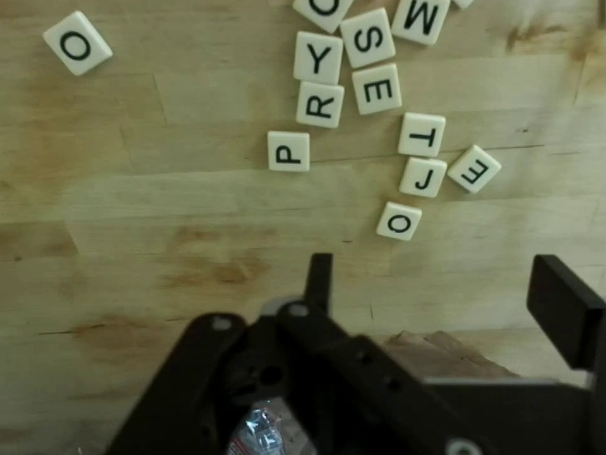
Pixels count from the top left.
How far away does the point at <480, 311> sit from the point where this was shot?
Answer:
10.5 inches
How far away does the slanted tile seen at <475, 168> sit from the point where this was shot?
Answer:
8.3 inches
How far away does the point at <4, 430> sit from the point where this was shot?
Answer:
13.8 inches
